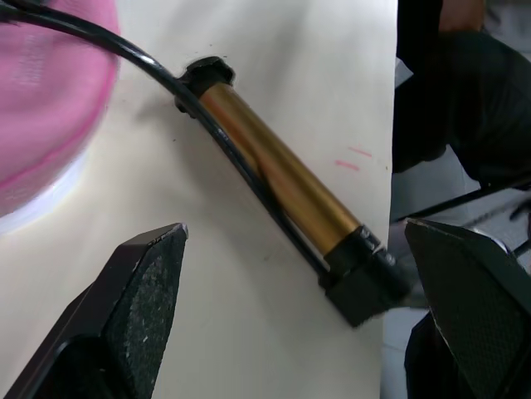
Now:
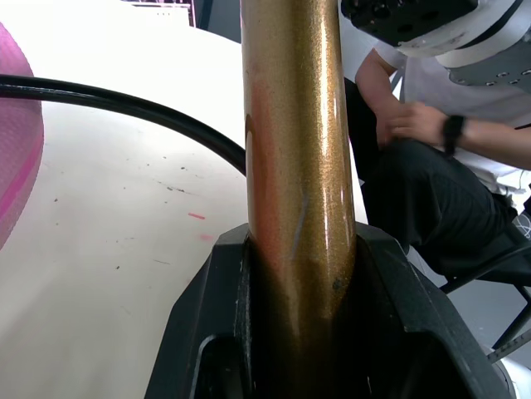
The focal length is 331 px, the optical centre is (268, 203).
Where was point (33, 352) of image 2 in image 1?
[122, 198]
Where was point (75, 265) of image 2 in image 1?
[142, 142]
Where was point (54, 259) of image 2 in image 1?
[126, 137]
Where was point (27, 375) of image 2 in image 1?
[121, 210]
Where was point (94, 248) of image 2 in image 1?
[155, 130]
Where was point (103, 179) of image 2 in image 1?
hidden
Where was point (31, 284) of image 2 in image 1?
[113, 154]
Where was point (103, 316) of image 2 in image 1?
[164, 179]
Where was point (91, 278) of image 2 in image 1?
[154, 153]
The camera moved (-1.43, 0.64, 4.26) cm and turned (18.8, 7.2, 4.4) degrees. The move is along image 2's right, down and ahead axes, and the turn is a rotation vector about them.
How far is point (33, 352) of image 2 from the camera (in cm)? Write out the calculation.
Match in image 1: (122, 198)
Lens distortion: small
Corrected for the turn = (122, 198) rotated by (-18.8, -7.2, -4.4) degrees = (63, 329)
Shift in x = 63 - 33 = 30 px
Pixels from centre = 63 - 268 = -205 px
Depth = (focal length * move right - pixels from centre * move ahead) / shift = (331 * (-1.43) - (-205) * 4.26) / 30 = (-473.33 - (-873.3)) / 30 = 399.97 / 30 = 13.3 cm
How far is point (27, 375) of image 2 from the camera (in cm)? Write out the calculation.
Match in image 1: (121, 210)
Lens distortion: small
Corrected for the turn = (121, 210) rotated by (-18.8, -7.2, -4.4) degrees = (60, 343)
Shift in x = 60 - 27 = 33 px
Pixels from centre = 60 - 268 = -208 px
Depth = (focal length * move right - pixels from centre * move ahead) / shift = (331 * (-1.43) - (-208) * 4.26) / 33 = (-473.33 - (-886.08)) / 33 = 412.75 / 33 = 12.5 cm
